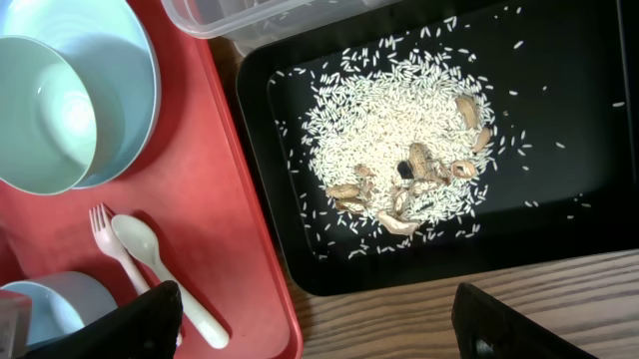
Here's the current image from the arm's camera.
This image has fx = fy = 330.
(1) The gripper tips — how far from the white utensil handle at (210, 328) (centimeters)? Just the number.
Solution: 25.5
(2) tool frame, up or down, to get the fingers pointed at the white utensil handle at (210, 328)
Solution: down
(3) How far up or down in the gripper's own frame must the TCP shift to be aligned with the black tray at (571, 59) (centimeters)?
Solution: up 5.5
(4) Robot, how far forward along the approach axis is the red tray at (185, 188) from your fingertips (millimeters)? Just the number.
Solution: 186
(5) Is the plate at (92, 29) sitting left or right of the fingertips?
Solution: left
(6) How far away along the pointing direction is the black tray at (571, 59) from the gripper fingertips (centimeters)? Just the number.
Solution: 16.4
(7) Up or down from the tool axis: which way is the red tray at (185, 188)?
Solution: down
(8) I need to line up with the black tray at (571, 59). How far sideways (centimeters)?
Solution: right 17.5
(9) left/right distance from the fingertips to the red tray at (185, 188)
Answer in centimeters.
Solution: left 11.8
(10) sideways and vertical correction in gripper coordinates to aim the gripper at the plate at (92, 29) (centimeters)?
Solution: left 19.0 and up 7.4
